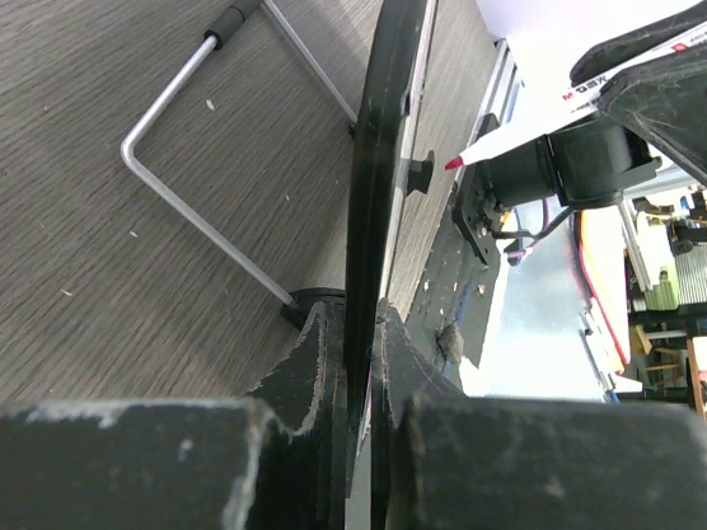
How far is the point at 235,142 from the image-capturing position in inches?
9.83

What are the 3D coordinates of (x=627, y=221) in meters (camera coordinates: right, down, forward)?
(0.714, -0.113, 1.273)

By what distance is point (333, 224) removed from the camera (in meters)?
0.303

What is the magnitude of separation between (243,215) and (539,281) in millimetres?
479

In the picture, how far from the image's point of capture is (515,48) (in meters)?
0.698

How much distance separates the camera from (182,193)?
0.718 ft

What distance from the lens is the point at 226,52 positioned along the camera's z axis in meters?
0.255

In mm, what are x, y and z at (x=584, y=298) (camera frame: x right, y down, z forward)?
(376, 54, 802)

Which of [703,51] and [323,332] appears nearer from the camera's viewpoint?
[323,332]

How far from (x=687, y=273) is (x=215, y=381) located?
2.563 metres

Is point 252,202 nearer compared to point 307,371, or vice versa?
point 307,371

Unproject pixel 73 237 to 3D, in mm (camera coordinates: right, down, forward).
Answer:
(-100, -10, 179)

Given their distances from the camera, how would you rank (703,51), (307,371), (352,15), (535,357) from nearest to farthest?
(307,371)
(703,51)
(352,15)
(535,357)

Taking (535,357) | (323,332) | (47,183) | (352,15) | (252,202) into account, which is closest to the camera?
(323,332)

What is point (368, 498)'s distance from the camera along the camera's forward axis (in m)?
0.272

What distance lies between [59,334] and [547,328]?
22.10 inches

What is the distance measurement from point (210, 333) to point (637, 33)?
19.9 cm

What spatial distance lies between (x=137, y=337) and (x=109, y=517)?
0.576 feet

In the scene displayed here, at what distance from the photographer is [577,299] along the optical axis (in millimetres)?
769

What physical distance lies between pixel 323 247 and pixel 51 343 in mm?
153

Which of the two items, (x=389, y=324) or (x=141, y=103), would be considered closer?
(x=389, y=324)

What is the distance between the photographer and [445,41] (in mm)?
515

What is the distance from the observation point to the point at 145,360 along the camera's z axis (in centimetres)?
19.2
